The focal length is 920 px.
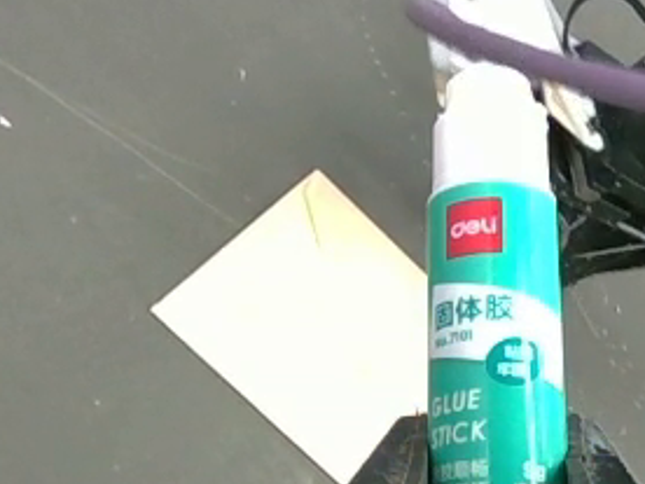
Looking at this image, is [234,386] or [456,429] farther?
[234,386]

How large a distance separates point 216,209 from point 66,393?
10.8cm

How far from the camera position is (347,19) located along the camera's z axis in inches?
20.43

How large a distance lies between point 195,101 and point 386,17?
13.3 centimetres

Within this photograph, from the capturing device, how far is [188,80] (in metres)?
0.465

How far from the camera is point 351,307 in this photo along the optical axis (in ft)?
1.421

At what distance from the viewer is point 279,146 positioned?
464 millimetres

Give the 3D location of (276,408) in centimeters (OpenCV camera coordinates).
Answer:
(-1.9, 7.2, 39.8)

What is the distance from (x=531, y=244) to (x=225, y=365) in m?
0.281

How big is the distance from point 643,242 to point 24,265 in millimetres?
267

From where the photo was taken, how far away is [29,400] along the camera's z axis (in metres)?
0.370

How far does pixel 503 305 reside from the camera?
128 mm

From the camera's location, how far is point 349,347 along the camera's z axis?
0.422 metres

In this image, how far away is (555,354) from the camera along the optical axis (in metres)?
0.128

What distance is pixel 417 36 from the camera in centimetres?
53.2

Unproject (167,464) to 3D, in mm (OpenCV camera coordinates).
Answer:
(-61, 89, 373)

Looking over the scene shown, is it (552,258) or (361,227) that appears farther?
(361,227)

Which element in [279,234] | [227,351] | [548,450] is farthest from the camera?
[279,234]

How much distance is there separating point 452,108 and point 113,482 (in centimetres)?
26.5

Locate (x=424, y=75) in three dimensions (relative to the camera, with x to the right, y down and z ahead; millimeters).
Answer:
(58, -92, 519)

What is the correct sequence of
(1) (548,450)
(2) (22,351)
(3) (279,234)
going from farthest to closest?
(3) (279,234)
(2) (22,351)
(1) (548,450)

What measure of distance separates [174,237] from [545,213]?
30.1 cm

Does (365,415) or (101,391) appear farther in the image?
(365,415)
